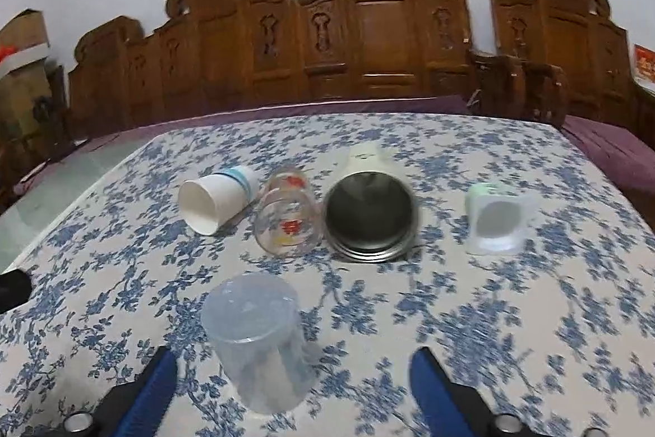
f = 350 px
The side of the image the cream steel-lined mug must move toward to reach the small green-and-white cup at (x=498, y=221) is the right.
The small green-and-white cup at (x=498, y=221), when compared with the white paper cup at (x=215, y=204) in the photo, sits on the right.
